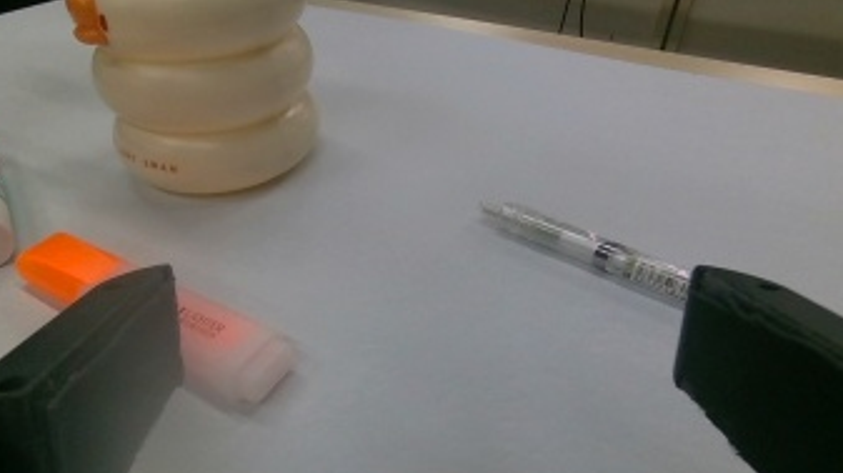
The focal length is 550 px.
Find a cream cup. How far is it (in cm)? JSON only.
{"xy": [166, 6], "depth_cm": 20.0}
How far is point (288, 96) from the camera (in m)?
0.25
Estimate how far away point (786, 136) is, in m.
0.29
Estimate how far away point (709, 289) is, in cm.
8.0
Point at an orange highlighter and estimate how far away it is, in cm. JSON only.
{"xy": [238, 356], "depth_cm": 16.5}
